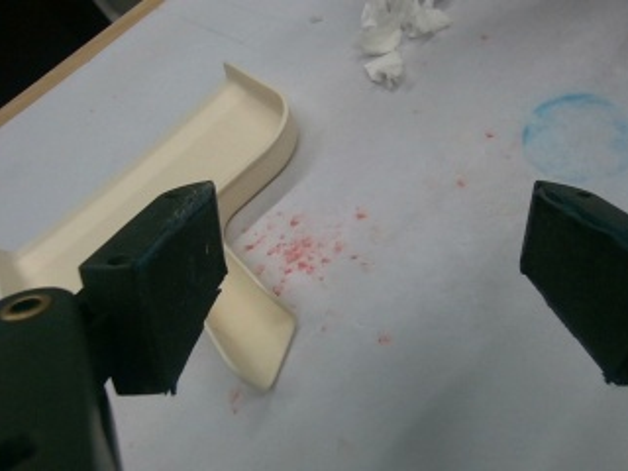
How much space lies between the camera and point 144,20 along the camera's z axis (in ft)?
1.320

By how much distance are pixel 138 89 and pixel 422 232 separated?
0.262 meters

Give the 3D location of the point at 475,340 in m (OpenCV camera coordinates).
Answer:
(0.057, 0.037, 0.144)

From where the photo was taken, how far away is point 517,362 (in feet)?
0.443

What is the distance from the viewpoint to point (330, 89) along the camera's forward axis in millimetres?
248

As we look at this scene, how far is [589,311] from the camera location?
0.080 meters

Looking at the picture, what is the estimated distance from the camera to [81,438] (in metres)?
0.051

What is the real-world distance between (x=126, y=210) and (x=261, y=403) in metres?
0.149

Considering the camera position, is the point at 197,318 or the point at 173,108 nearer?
the point at 197,318

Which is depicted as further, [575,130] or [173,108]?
[173,108]

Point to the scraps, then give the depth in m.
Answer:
[391, 34], 0.255 m

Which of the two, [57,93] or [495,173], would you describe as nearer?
[495,173]

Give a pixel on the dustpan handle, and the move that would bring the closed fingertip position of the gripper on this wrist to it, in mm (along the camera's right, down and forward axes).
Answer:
[254,328], offset (-38, 42, 69)

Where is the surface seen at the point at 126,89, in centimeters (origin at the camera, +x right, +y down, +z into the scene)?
(-14.4, -11.3, 34.2)

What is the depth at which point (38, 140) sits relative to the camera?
0.347 metres

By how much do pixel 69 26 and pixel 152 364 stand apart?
1773 millimetres

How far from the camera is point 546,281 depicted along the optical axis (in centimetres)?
9.3

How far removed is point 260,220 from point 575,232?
153mm

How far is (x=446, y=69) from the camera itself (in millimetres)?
221
